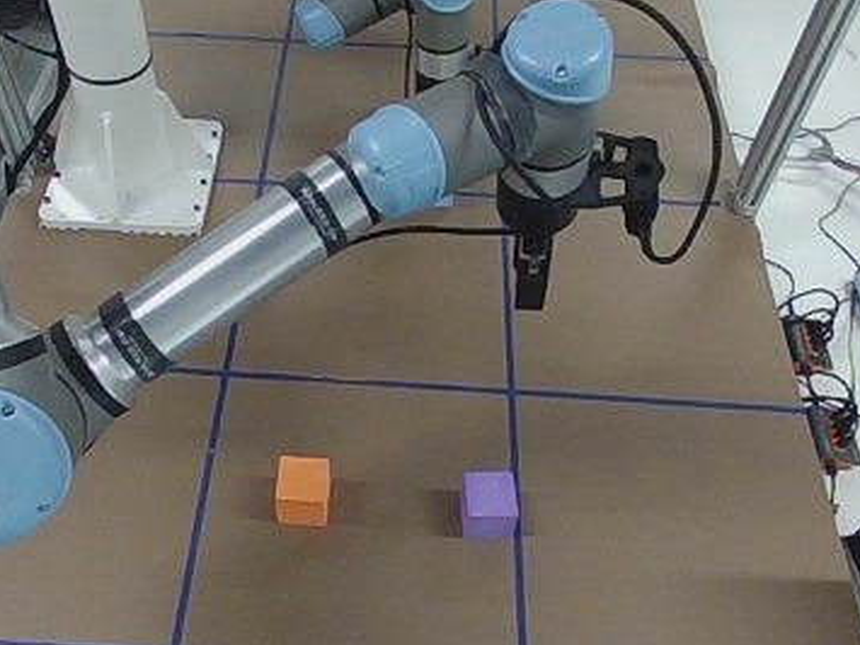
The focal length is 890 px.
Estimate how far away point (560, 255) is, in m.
1.382
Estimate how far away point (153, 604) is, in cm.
105.6
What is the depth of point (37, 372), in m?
0.616
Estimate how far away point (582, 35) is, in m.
0.606
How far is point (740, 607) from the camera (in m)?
1.055
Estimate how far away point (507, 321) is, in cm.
130.6
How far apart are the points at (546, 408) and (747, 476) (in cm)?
26.8
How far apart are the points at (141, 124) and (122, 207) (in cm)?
13.1
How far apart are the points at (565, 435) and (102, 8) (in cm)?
83.4
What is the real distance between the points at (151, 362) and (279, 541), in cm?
41.1
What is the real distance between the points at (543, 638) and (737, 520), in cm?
30.2
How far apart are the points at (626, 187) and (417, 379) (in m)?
0.541
